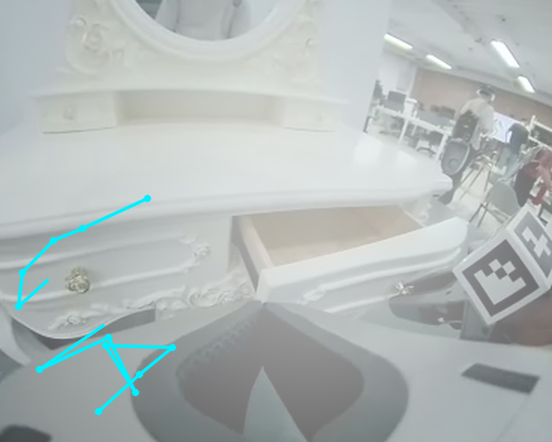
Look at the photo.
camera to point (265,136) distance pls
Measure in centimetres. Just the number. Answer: 44.9
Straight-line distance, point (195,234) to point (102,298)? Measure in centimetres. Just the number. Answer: 17.4
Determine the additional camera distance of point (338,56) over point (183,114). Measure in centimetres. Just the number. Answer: 10.6
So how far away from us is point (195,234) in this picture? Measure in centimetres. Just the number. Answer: 27.8
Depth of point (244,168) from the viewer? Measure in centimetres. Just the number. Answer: 31.1
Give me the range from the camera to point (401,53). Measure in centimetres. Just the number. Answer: 385.2
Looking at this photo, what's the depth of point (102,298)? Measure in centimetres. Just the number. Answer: 27.0
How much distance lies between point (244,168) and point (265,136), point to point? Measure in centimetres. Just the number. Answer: 17.2
